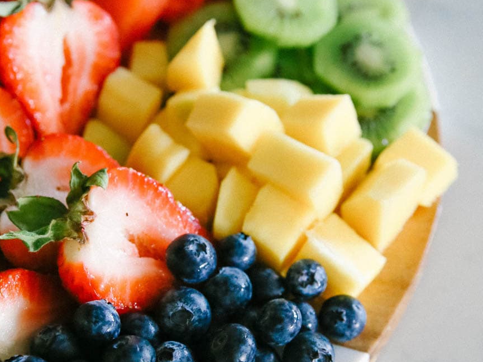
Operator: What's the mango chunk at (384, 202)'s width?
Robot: 16mm
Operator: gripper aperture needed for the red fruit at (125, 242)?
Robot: 35mm
